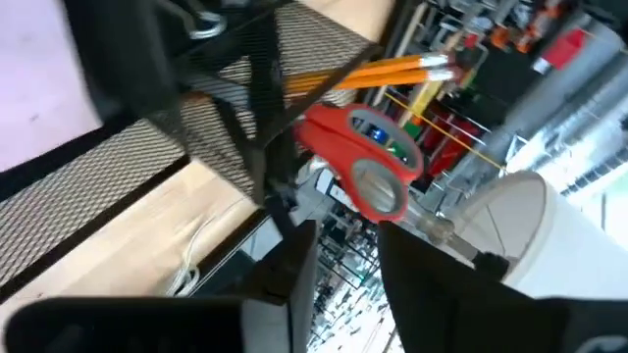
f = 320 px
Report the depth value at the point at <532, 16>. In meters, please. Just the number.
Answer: 1.61
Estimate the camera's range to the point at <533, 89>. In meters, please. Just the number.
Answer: 3.87
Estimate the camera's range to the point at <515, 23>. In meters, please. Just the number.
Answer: 1.65
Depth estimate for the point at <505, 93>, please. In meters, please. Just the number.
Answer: 3.92
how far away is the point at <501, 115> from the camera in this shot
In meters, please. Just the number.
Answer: 4.19
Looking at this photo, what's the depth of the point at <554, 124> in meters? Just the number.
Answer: 4.08
